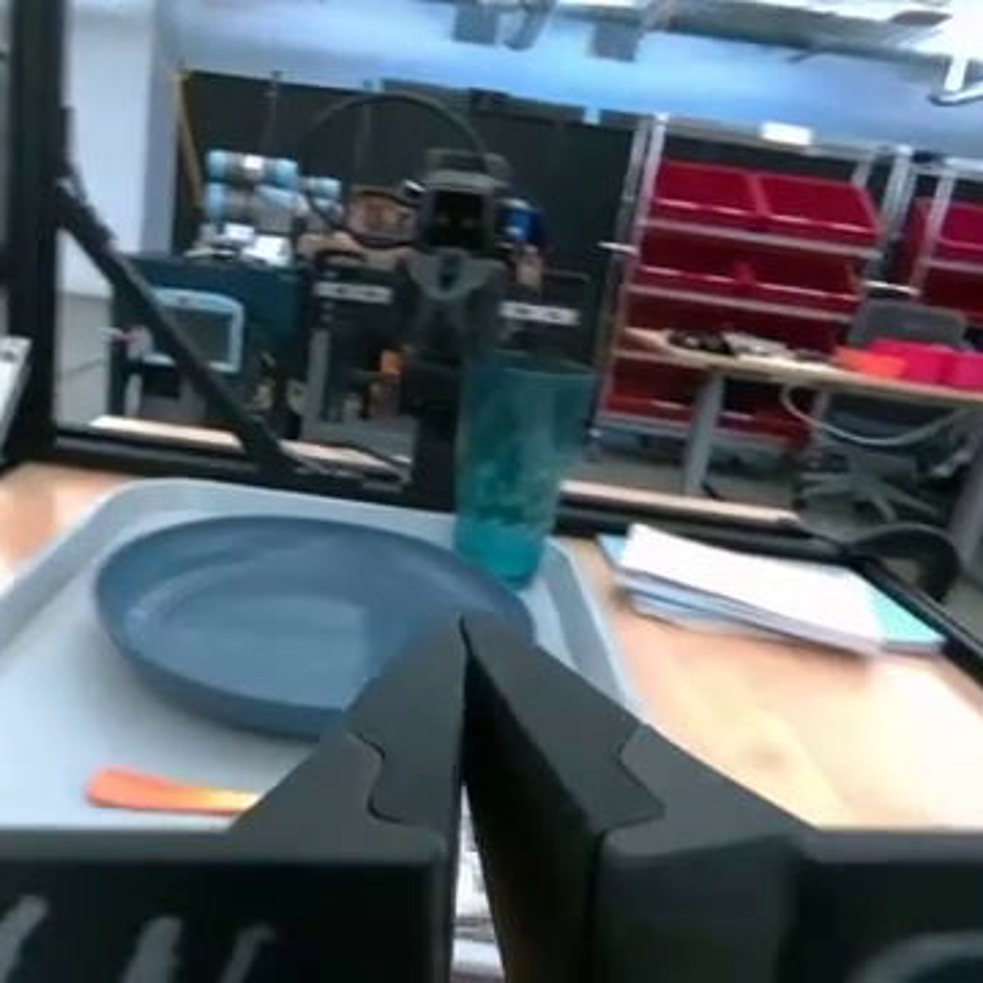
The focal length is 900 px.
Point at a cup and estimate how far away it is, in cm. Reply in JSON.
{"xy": [522, 394], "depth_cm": 56.3}
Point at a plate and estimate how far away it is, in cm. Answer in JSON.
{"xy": [263, 610], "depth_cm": 52.7}
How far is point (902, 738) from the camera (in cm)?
49.4
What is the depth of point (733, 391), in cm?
356.8
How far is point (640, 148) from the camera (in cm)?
359.4
